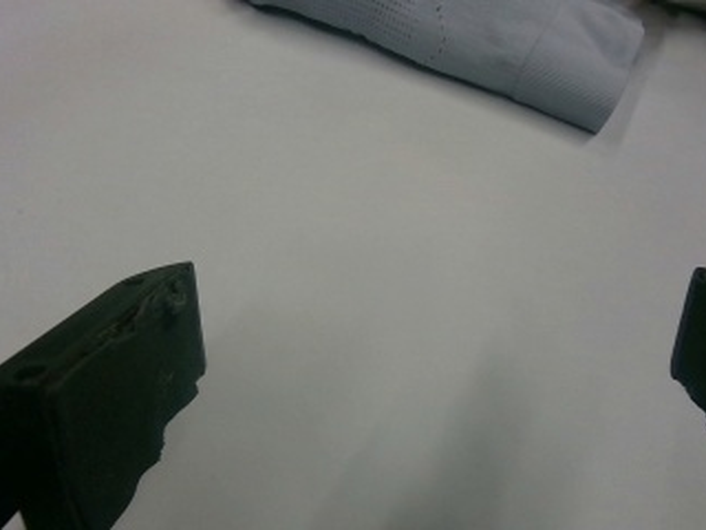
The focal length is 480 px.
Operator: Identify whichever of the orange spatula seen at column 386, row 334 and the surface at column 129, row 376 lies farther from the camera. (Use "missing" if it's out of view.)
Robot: missing
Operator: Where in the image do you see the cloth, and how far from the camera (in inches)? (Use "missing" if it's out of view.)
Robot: column 499, row 38, 10.6 in
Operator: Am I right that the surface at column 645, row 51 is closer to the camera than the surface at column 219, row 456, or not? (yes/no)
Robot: No
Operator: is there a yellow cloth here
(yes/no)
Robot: No
